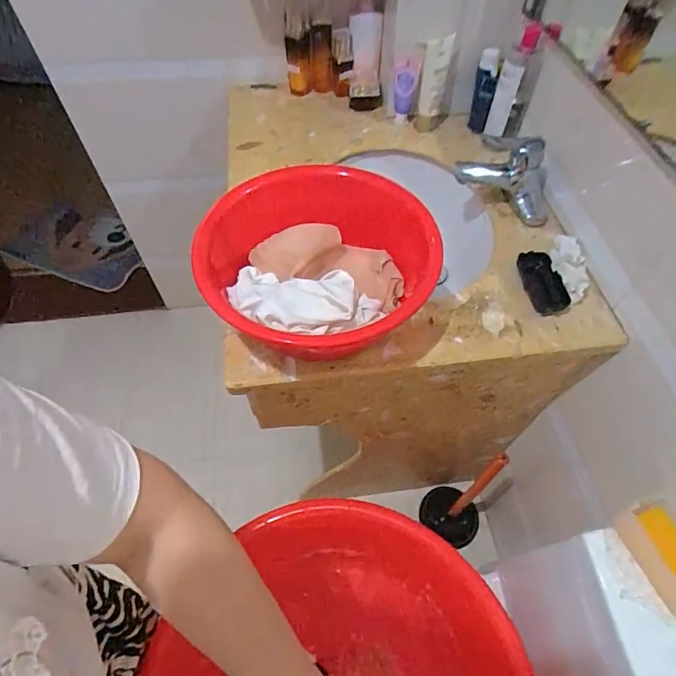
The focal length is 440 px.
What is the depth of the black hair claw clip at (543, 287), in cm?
68.8
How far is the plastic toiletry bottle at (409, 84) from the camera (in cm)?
88.3
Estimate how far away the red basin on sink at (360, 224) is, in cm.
63.2
